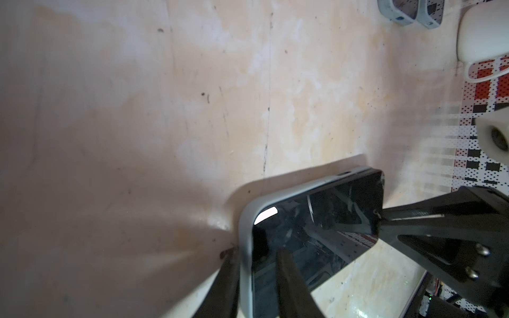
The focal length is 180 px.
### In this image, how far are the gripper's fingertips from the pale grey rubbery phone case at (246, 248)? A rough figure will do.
1 cm

